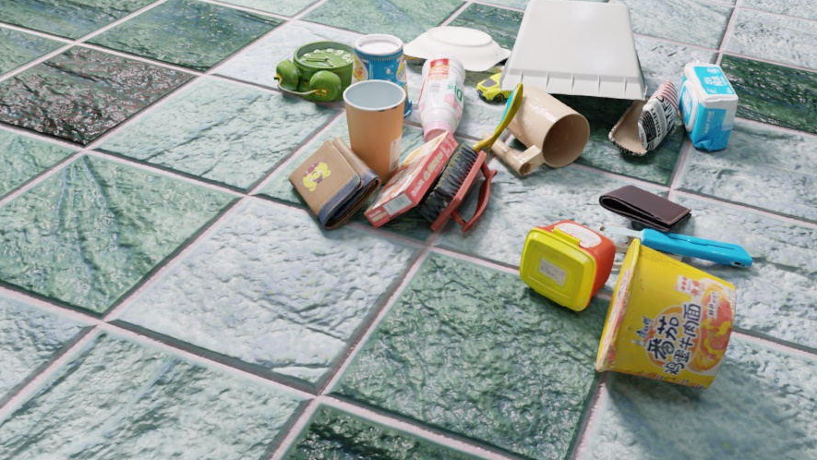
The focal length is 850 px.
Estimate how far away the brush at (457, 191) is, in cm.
108.2
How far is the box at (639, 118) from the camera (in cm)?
126.9
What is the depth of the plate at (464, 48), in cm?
144.4
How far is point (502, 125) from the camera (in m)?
1.161
